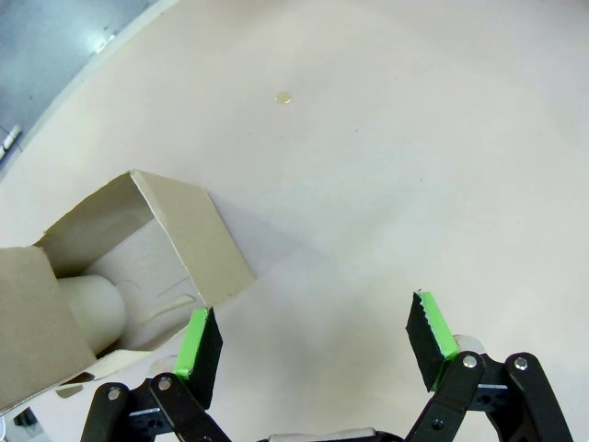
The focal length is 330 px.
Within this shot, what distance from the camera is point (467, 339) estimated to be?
0.101 meters

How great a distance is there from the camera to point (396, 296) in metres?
0.229

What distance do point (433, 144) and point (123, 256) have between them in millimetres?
270

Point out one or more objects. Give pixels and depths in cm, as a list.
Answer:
- brown cardboard carrier [179, 229]: 17.6 cm
- small stain [284, 98]: 24.9 cm

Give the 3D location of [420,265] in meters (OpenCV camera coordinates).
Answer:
(0.090, 0.029, 0.227)

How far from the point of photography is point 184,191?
0.210m

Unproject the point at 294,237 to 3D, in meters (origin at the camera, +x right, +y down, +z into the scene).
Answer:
(0.000, 0.008, 0.243)

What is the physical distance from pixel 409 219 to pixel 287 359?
0.453ft

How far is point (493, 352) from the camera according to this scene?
214 mm

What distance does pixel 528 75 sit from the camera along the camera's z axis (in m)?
0.217

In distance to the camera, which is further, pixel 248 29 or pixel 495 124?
pixel 248 29

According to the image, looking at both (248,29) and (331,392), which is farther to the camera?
(248,29)

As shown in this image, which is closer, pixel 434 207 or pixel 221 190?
pixel 434 207

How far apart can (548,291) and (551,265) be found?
0.021 m

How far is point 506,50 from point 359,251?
0.222 m

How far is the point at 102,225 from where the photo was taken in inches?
8.38

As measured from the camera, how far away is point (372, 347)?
230 millimetres

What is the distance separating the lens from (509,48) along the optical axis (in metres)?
0.220
